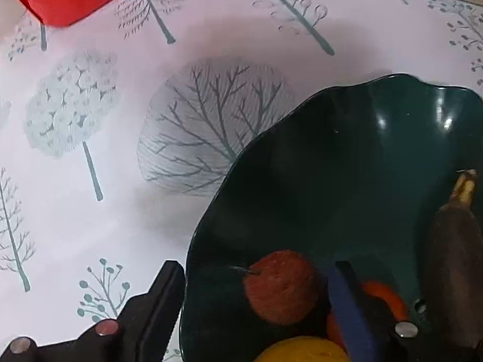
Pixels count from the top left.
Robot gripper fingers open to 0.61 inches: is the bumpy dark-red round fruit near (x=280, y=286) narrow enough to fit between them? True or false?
False
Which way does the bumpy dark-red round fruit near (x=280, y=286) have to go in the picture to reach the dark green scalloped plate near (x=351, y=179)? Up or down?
Up
